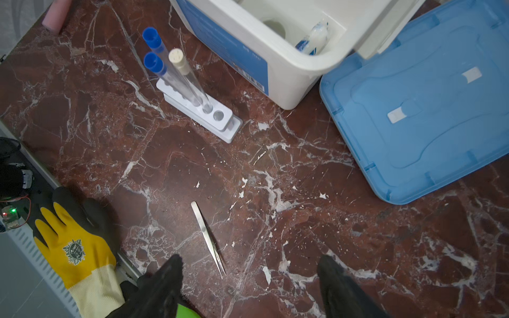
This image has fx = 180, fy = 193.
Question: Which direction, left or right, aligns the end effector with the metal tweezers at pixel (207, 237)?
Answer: Left

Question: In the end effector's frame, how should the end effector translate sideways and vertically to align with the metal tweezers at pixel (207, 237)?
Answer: Left by 69 mm, down by 171 mm

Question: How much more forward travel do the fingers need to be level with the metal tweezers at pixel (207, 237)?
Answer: 166 mm

